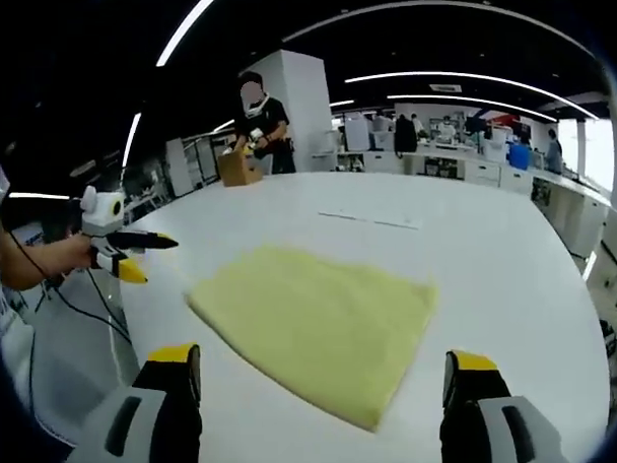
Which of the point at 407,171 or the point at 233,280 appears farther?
the point at 407,171

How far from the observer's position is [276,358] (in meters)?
0.210

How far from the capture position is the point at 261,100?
1.460 m

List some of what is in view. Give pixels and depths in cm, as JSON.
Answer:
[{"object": "cardboard box", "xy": [234, 170], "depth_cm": 131.3}, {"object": "person", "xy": [261, 124], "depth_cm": 151.5}]

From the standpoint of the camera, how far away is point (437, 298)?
0.246 meters

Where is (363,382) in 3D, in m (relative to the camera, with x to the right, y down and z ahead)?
(0.052, 0.144, 0.164)

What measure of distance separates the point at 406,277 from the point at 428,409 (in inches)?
8.38

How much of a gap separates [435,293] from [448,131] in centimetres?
533.9

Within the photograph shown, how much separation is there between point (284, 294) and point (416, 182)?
765mm

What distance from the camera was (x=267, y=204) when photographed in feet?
2.647

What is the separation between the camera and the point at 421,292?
0.854ft

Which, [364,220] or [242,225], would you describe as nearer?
[364,220]

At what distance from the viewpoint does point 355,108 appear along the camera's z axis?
5.185 m

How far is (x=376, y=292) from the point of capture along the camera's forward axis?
0.266m

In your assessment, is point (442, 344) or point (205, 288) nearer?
point (442, 344)

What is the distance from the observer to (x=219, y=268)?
1.353ft

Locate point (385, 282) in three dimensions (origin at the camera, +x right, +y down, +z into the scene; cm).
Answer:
(10.9, 7.2, 28.7)

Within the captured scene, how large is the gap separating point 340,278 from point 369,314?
8.1 centimetres
